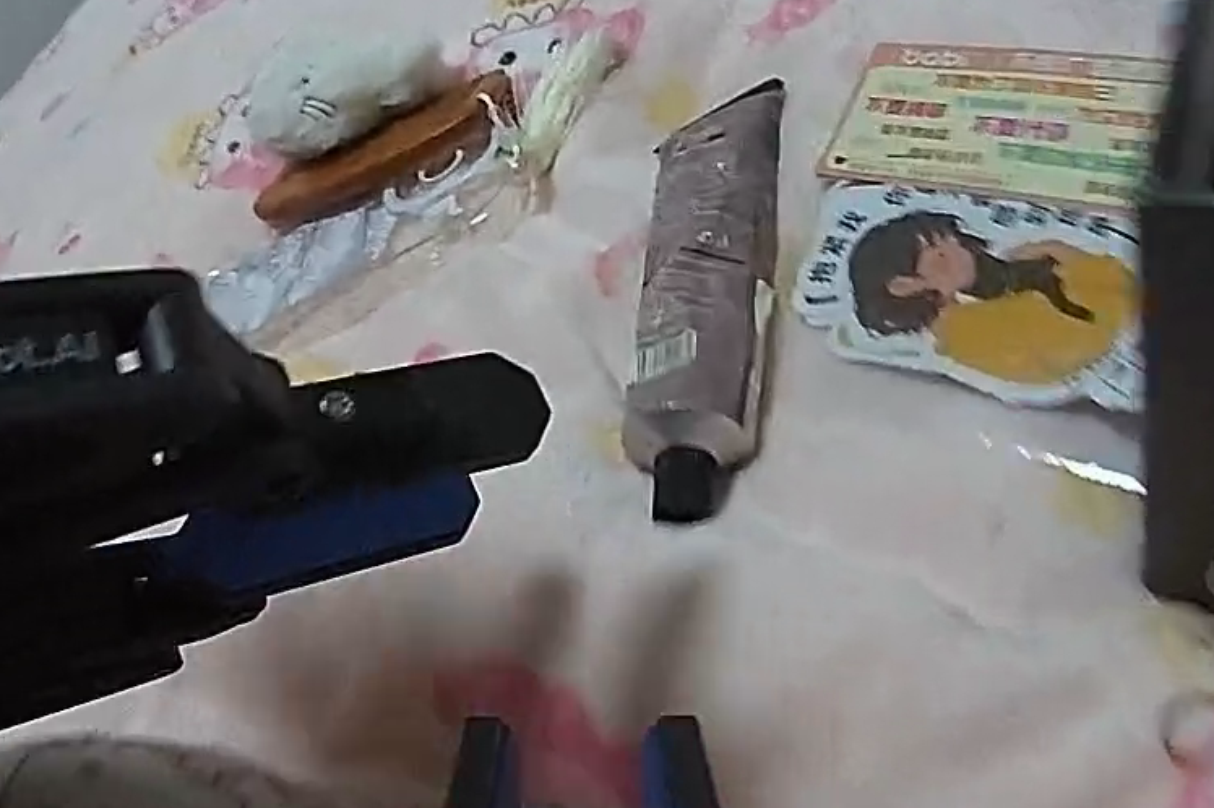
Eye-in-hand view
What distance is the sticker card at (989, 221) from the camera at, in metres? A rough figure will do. Approx. 0.22m
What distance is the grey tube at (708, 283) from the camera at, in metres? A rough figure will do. Approx. 0.24m
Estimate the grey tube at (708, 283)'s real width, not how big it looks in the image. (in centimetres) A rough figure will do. Approx. 3cm
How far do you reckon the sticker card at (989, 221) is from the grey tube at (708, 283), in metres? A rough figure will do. Approx. 0.07m
